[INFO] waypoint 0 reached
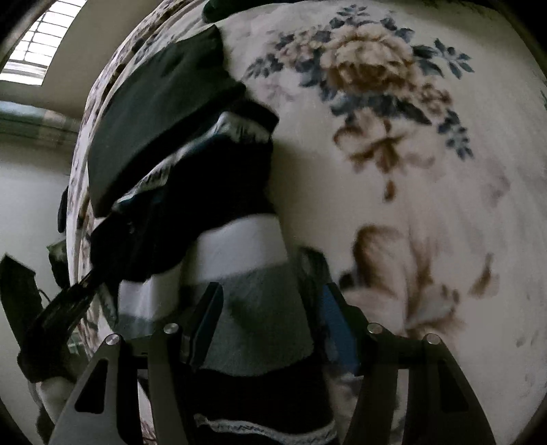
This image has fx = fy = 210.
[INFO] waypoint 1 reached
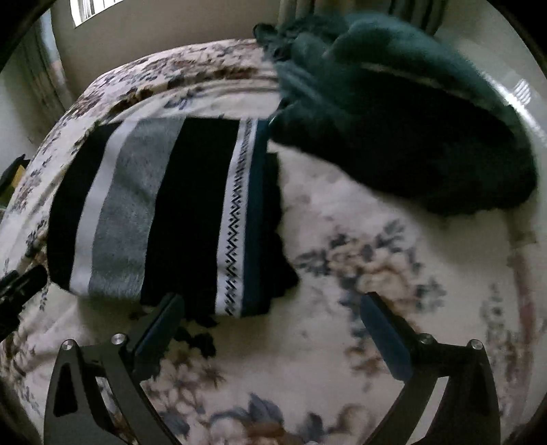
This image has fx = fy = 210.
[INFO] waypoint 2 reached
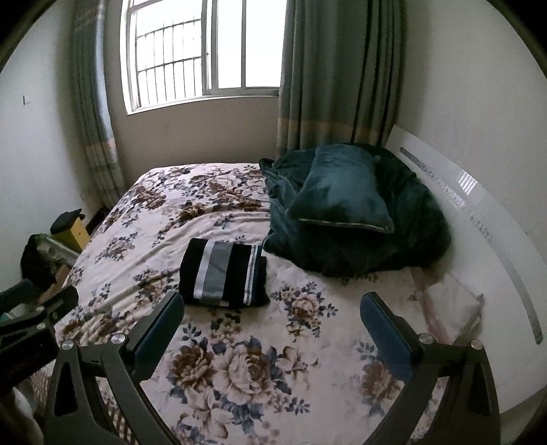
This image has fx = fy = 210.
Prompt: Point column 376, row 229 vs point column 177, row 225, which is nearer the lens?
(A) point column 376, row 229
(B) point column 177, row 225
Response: (A) point column 376, row 229

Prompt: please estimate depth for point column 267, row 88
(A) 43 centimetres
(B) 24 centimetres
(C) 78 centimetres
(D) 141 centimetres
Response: (D) 141 centimetres

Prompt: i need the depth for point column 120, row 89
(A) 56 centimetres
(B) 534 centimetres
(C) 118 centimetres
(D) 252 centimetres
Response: (C) 118 centimetres

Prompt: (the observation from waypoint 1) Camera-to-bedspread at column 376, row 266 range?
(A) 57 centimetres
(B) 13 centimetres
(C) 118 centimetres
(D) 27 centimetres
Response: (D) 27 centimetres

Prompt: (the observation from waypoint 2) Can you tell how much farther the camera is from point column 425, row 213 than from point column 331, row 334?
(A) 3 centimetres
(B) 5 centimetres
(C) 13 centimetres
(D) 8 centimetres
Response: (C) 13 centimetres

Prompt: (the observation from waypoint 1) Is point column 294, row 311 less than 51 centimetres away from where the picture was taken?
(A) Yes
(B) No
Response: (A) Yes

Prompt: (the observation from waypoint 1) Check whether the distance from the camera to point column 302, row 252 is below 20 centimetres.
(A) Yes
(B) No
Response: (B) No

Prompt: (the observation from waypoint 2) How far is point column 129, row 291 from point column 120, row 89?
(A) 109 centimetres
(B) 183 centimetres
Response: (B) 183 centimetres

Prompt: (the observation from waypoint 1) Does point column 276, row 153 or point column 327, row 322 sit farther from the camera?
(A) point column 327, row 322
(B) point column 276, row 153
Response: (B) point column 276, row 153

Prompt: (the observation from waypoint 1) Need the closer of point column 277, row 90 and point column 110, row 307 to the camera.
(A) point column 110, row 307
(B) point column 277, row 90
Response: (A) point column 110, row 307

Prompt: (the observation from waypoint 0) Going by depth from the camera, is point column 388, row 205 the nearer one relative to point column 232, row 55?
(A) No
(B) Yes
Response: (B) Yes

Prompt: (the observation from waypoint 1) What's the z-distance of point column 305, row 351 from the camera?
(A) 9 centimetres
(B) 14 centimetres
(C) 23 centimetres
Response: (C) 23 centimetres

